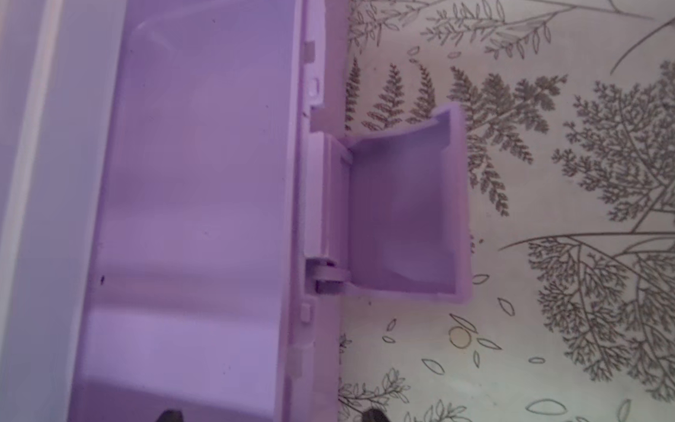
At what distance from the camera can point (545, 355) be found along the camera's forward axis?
0.502 feet

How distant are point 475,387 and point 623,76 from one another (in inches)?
4.68

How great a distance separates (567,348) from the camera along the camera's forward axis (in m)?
0.152

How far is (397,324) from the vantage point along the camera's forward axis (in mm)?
165

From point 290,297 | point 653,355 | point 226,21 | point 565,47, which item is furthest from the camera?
point 226,21

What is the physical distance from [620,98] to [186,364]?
0.200m

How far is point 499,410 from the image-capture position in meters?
0.153

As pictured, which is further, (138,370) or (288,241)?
(138,370)

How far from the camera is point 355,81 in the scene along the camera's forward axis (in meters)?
0.189

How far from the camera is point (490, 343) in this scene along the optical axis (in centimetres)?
15.7

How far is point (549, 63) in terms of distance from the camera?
0.171 metres

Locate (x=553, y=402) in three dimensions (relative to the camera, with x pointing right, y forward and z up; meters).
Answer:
(0.071, 0.150, -0.061)

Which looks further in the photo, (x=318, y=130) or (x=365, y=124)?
(x=365, y=124)

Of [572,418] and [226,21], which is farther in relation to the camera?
[226,21]

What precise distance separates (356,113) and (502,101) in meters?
0.058

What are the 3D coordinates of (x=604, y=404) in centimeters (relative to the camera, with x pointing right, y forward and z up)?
(8.4, 14.7, -5.9)

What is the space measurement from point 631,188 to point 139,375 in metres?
0.212

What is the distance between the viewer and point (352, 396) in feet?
0.539

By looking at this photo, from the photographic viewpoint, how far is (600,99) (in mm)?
165

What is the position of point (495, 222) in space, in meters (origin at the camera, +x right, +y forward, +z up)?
(0.058, 0.165, -0.004)

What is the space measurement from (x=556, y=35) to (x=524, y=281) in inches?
3.59

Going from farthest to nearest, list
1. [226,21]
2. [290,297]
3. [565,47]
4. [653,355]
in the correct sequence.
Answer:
[226,21] → [565,47] → [653,355] → [290,297]

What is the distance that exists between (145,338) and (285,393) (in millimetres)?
118
